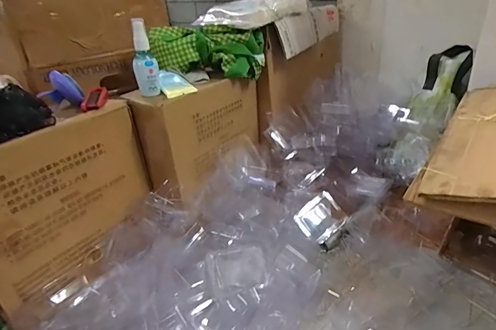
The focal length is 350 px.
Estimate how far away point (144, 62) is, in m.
0.56
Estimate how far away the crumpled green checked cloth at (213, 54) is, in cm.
69.0
